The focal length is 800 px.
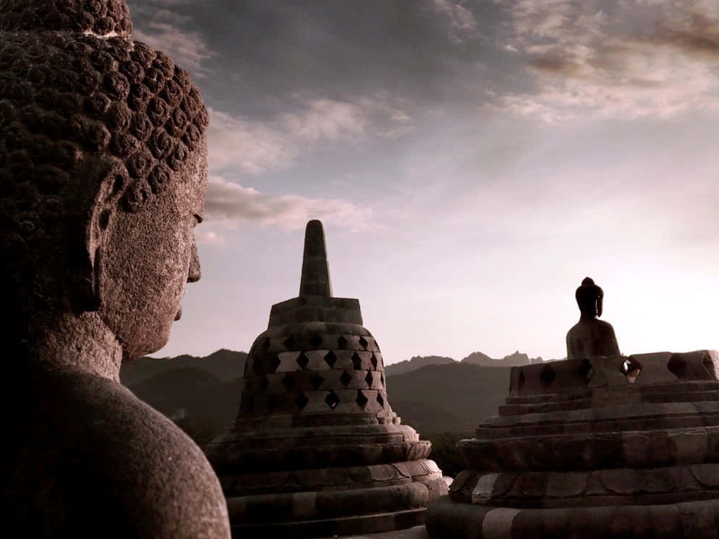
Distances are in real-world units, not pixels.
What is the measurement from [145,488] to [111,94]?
1.05 m

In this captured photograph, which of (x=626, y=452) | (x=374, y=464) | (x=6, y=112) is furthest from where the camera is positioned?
(x=374, y=464)

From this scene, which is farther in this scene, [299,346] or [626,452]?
[299,346]

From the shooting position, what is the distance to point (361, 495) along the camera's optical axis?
9.83m

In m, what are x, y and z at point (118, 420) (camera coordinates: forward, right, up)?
(1.79, -0.53, -0.34)

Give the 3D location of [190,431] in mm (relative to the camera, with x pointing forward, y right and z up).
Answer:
(16933, -3562, -3441)

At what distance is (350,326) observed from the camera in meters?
11.5

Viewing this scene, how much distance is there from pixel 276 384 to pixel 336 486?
1.70m

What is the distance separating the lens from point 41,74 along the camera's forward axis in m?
2.08

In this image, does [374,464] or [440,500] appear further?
[374,464]

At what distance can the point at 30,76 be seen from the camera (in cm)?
207

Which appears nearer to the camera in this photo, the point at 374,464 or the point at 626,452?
the point at 626,452

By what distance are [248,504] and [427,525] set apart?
327 centimetres

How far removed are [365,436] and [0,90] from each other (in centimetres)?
897

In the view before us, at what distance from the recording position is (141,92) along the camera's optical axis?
2179 millimetres

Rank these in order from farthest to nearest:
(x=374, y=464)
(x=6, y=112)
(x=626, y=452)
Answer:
(x=374, y=464) → (x=626, y=452) → (x=6, y=112)

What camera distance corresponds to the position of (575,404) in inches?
267

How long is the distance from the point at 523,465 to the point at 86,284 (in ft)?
17.2

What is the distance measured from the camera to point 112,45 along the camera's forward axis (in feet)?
7.25

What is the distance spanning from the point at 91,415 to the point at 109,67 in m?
0.94

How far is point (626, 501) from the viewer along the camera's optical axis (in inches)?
237

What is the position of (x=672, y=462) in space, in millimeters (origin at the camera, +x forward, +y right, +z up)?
(6191, 2468, -1525)

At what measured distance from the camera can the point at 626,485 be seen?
609cm
